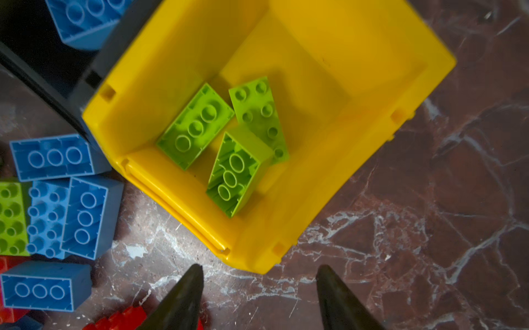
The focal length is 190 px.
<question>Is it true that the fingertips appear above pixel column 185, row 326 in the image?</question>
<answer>Yes.</answer>
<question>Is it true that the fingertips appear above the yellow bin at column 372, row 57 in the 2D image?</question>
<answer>No.</answer>
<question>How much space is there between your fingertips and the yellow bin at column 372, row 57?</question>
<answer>13.0cm.</answer>
